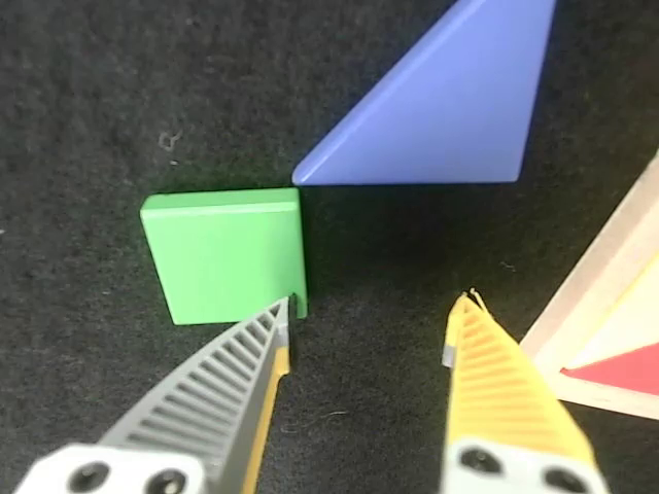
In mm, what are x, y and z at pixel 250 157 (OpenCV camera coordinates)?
(-15, -19, 105)

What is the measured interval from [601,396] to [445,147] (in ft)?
0.34

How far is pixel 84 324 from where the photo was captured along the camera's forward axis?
136mm

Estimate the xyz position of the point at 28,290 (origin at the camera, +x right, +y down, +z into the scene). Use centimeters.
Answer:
(-8.0, 1.4, 12.9)

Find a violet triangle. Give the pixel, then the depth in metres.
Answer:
[448,113], 0.089 metres

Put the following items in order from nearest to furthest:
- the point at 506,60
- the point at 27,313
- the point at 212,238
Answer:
1. the point at 506,60
2. the point at 212,238
3. the point at 27,313

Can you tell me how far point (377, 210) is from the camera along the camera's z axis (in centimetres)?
11.2

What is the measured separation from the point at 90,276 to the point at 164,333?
1.04 inches

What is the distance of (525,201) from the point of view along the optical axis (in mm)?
110

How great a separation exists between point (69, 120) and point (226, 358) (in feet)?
0.20

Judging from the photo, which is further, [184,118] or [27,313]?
[27,313]

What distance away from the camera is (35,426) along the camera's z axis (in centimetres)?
16.4

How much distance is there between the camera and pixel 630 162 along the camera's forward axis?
0.340 feet

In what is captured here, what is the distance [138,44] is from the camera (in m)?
0.09

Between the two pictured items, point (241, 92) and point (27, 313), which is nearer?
point (241, 92)

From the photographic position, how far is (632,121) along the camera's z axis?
98 millimetres

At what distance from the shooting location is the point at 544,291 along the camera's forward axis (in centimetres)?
12.5

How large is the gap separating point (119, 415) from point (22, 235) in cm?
7.4
